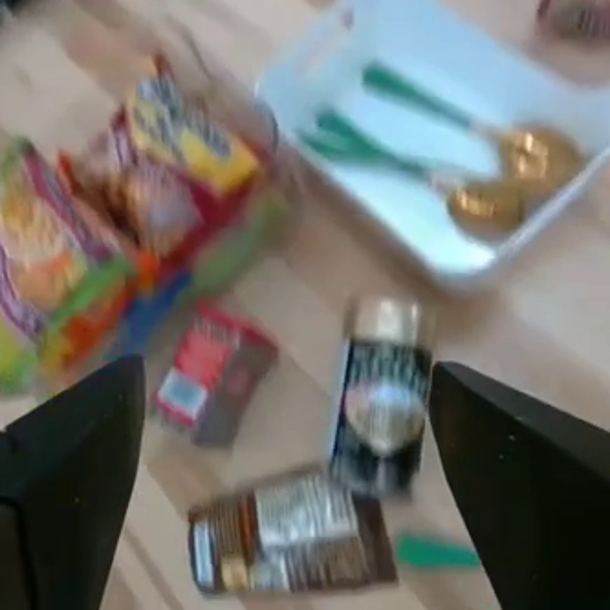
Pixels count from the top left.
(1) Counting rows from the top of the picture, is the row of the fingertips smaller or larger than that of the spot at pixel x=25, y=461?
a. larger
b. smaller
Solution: b. smaller
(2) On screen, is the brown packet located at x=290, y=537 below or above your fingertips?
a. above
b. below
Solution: b. below
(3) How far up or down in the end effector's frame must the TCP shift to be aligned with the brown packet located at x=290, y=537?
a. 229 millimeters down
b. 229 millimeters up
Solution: a. 229 millimeters down
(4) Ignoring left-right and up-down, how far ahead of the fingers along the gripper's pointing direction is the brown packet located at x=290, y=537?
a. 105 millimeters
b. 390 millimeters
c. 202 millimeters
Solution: c. 202 millimeters
